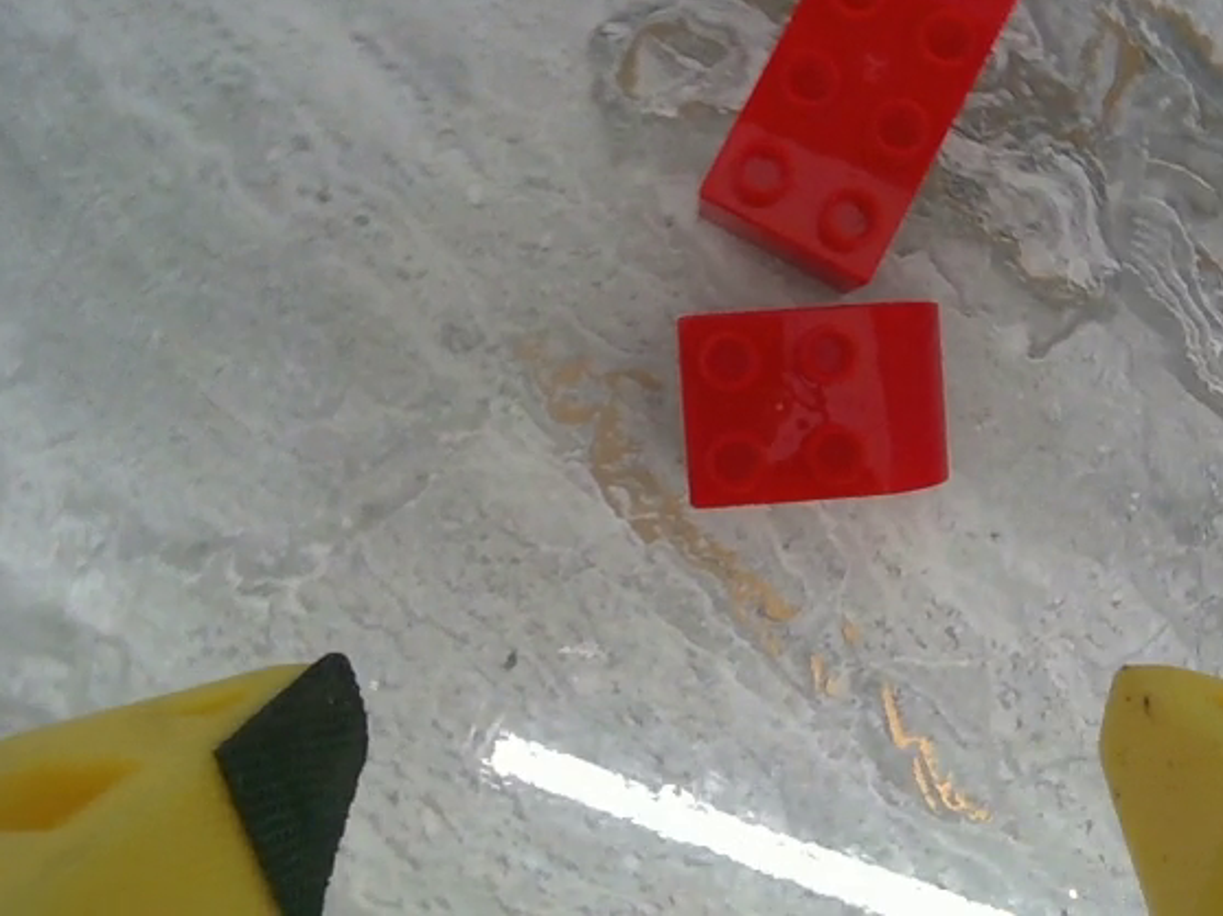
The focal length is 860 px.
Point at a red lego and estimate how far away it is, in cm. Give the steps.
Position in the image: (820, 169)
Edge pixels: (784, 29), (955, 120)
Span in pixels = sqrt((955 - 784)^2 + (120 - 29)^2) = 194 px
True span: about 3.1 cm
Distance from the camera = focal length * true span / span in pixels = 860 * 3.1 / 194 = 13.7 cm
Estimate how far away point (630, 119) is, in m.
0.157
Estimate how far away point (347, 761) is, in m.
0.095
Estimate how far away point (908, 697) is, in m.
0.161
